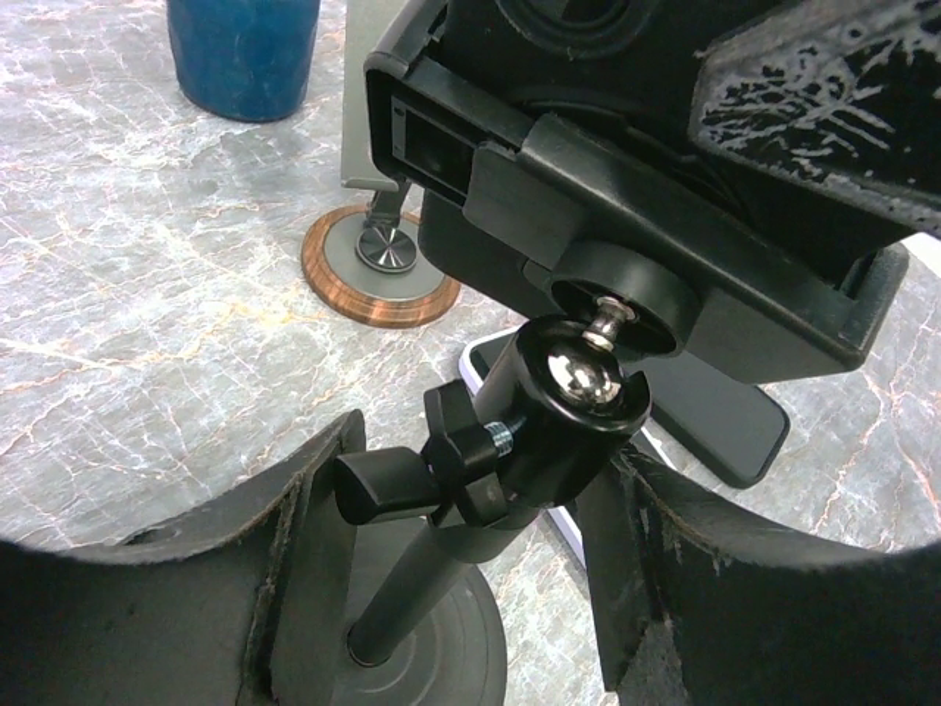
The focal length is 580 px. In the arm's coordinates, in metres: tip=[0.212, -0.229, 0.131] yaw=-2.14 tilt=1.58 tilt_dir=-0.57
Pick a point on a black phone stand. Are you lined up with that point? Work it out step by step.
Black phone stand: at (581, 389)
Going straight down, the gripper lands at: (472, 426)
Offset right in the image ≈ 0.002 m
Offset up in the image ≈ -0.025 m, ignoring height (the point only appears above the landing spot because of the viewpoint)
Image right, in the arm's axes = (cos(yaw), sin(yaw)) = (cos(-2.14), sin(-2.14)) = (-0.539, -0.842)
Image up, in the arm's axes = (-sin(yaw), cos(yaw)) = (0.842, -0.539)
Move = offset right * image right + offset up * image up = 0.002 * (-0.539, -0.842) + (-0.025) * (0.842, -0.539) = (-0.022, 0.012) m
Goal = tip + move = (0.212, -0.229) + (-0.022, 0.012) = (0.190, -0.217) m
Length of the move = sqrt((-0.022)^2 + 0.012^2) = 0.025 m
Lined up (within 0.02 m)? 0.025 >= 0.02, so no
